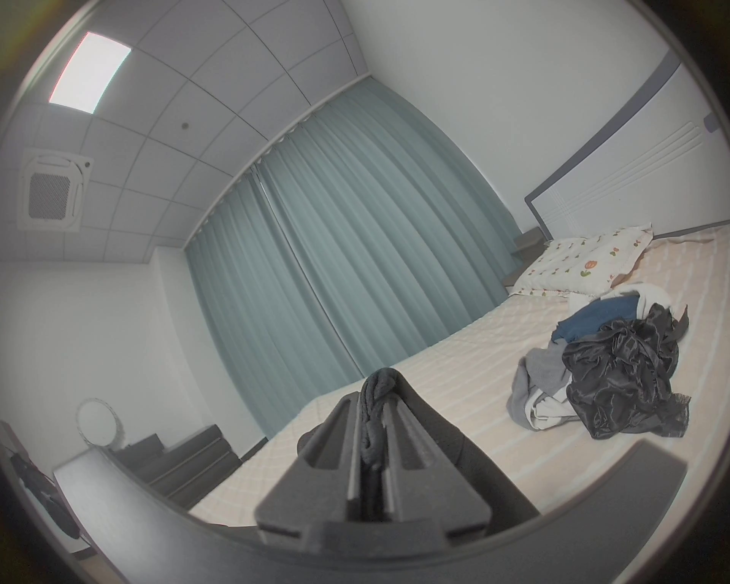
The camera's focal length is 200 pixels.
The distance from the camera to the point at (426, 325) is 4.8 feet.
Given the point at (327, 237) and the point at (483, 365), the farther one from the lens is the point at (327, 237).
Relative to the camera, the point at (503, 160) sits at a depth of 3.2 feet.
By my estimate, the point at (193, 377) is 5.4 feet from the camera.
The distance from the camera to the point at (360, 253) is 5.2 feet.
